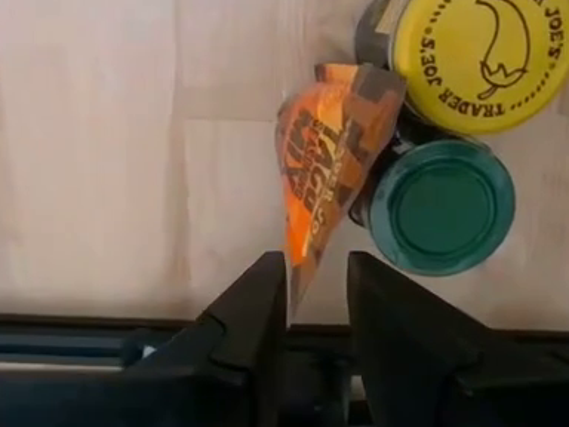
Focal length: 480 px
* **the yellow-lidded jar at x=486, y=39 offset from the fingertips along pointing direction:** 3.6 cm
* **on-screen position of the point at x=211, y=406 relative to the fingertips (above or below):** below
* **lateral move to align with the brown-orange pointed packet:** right: 1.0 cm
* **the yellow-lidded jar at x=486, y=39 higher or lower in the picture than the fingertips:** higher
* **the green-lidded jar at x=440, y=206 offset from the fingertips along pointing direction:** 3.5 cm
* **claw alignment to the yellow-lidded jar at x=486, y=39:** right: 4.7 cm and up: 5.1 cm
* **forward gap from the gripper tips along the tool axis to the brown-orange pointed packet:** 5.5 cm
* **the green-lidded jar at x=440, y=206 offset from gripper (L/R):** right: 4.0 cm
